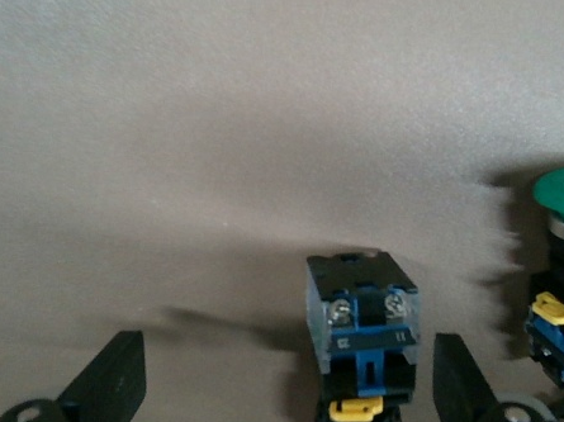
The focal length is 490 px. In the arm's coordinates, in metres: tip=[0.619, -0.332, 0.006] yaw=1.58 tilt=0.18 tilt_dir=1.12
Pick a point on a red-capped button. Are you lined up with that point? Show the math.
Red-capped button: pixel (364, 358)
Going straight down, the gripper lands at: (286, 344)
Gap right in the picture ≈ 0.020 m
Gap up in the picture ≈ 0.012 m (measured in the arm's xy plane; from this camera angle, the point appears below the landing spot)
Picture right, in the arm's axes = (cos(yaw), sin(yaw)) = (cos(1.58), sin(1.58)) = (-0.009, 1.000)
Picture up, in the arm's axes = (-sin(yaw), cos(yaw)) = (-1.000, -0.009)
Move = gap right × picture right + gap up × picture up = 0.020 × (-0.009, 1.000) + 0.012 × (-1.000, -0.009) = (-0.012, 0.020) m
Target = tip + move = (0.619, -0.332) + (-0.012, 0.020) = (0.607, -0.312) m
Length of the move = √((-0.012)² + 0.020²) = 0.023 m
Lined up (within 0.02 m)? 0.023 ≥ 0.02, so no
